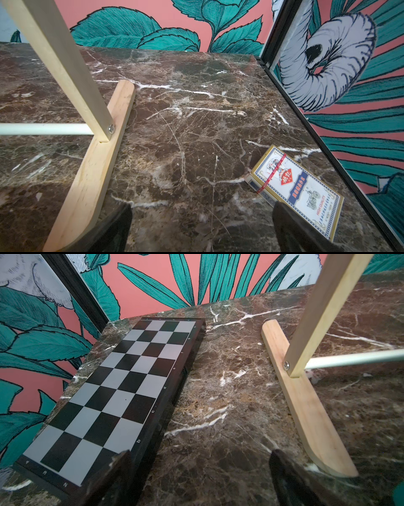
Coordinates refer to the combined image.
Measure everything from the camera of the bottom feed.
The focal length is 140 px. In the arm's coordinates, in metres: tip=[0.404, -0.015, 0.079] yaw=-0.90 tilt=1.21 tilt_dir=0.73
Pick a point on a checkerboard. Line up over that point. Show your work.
Checkerboard: pixel (122, 384)
Spot straight below the gripper: (208, 474)
Gap right in the picture ~ -0.113 m
Gap up in the picture ~ 0.099 m
Picture right, in the arm's axes = (cos(yaw), sin(yaw)) = (cos(-0.90), sin(-0.90)) = (0.622, -0.783)
Picture up, in the arm's axes = (-sin(yaw), cos(yaw)) = (0.783, 0.622)
Move = gap right * picture right + gap up * picture up = -0.113 * (0.622, -0.783) + 0.099 * (0.783, 0.622) = (0.007, 0.150) m
New position = tip + move = (0.404, -0.015) + (0.007, 0.150) = (0.411, 0.135) m
Length of the move = sqrt(0.007**2 + 0.150**2) = 0.150 m
Lined up already (within 0.02 m)? 0.150 >= 0.02, so no
